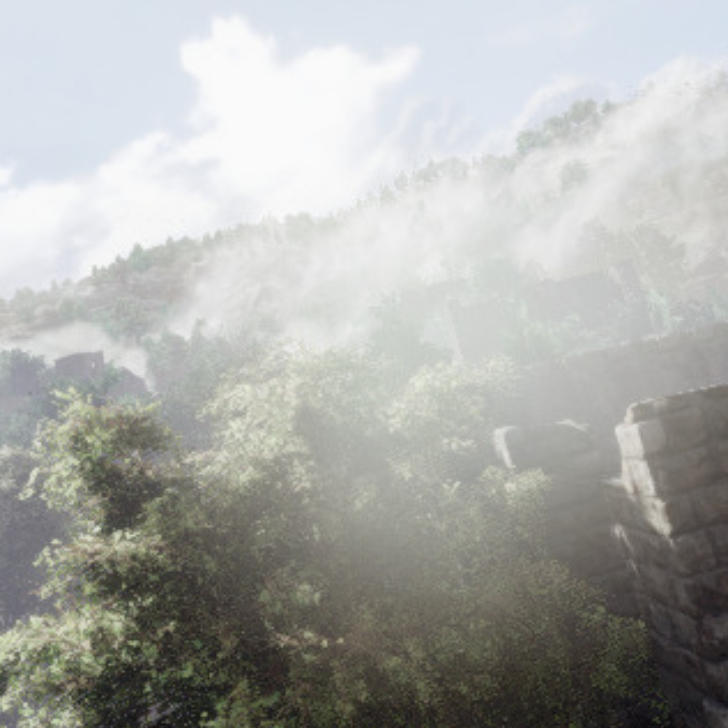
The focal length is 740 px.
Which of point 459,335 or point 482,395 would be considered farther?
point 459,335

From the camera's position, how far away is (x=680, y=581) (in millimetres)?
6950

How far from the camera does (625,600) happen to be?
11500 millimetres

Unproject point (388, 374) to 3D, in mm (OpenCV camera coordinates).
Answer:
(550, 81, 17770)

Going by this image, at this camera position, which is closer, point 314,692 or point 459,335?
point 314,692

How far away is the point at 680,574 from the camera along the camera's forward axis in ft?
22.7

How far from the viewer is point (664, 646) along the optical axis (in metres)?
7.73

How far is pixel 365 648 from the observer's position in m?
6.51

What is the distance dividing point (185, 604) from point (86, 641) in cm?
112

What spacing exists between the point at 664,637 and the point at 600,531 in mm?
3932

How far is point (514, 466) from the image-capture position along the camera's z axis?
34.2ft

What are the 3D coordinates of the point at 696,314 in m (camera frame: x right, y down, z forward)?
(28.97, -4.88, 65.18)

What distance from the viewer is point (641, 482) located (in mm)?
7149

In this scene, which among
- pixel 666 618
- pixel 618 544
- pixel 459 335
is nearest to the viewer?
pixel 666 618

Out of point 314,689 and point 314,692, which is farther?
point 314,689

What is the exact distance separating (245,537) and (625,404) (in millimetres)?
16623

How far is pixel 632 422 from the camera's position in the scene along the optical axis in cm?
696

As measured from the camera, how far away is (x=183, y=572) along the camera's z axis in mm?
7488

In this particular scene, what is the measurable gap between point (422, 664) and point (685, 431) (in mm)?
3064

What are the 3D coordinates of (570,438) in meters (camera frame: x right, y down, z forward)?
(3.10, 1.00, 11.62)

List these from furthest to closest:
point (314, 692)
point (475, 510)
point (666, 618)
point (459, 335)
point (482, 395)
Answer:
point (459, 335), point (482, 395), point (475, 510), point (666, 618), point (314, 692)

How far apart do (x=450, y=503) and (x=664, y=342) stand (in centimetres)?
1466

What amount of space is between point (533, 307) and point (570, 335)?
9618 mm
